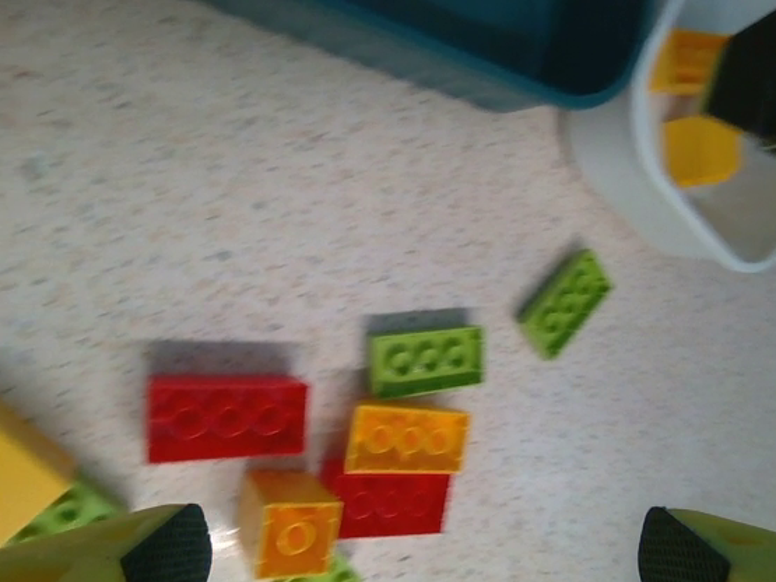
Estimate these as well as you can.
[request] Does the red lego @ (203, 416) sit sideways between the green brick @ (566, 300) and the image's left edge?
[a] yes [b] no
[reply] a
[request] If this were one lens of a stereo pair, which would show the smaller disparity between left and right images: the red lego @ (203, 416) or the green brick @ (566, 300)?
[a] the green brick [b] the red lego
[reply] a
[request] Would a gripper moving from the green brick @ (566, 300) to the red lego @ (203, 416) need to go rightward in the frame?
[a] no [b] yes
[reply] a
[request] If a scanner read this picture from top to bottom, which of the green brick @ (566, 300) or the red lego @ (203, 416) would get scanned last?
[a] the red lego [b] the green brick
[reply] a
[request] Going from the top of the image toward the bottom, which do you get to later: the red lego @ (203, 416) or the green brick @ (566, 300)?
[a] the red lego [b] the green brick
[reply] a
